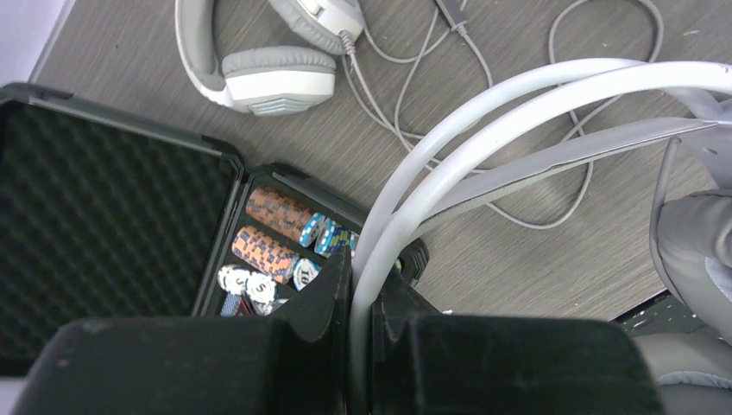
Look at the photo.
Prompt: Camera distance of the spot at [504, 137]?
Response: 3 in

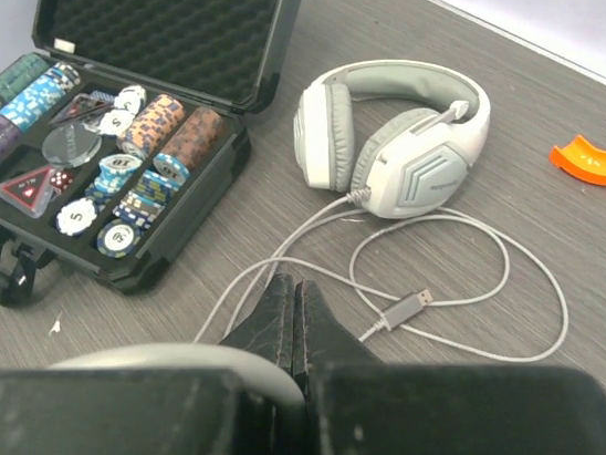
Prompt: Camera distance of the spot at [393, 248]?
Response: 18 in

